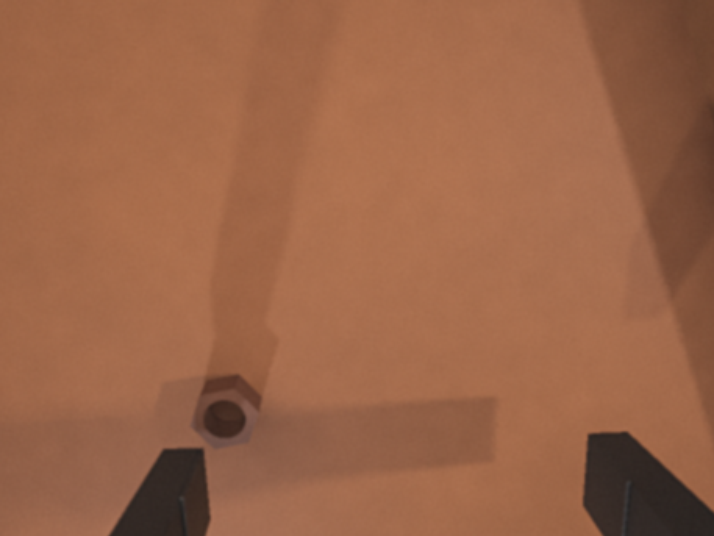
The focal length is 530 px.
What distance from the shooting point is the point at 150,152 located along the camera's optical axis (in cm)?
10.3

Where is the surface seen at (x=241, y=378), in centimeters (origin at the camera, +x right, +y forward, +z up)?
(-2.5, 11.6, -2.4)

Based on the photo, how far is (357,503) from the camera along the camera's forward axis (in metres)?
0.128

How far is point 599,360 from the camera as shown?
0.401ft

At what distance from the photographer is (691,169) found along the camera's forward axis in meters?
0.112

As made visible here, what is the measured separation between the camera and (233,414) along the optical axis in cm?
12.0

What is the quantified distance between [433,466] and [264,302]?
55 mm

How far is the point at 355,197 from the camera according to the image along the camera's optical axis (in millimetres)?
108

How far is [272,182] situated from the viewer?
0.348 ft

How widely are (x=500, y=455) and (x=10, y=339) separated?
11.1 centimetres

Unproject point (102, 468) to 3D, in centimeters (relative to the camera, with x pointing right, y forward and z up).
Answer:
(-5.8, 12.1, -4.5)

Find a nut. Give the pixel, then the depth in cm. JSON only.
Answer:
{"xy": [217, 425], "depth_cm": 11.7}

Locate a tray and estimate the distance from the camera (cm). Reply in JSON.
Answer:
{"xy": [317, 222], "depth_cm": 10.9}

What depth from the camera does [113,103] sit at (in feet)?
0.327
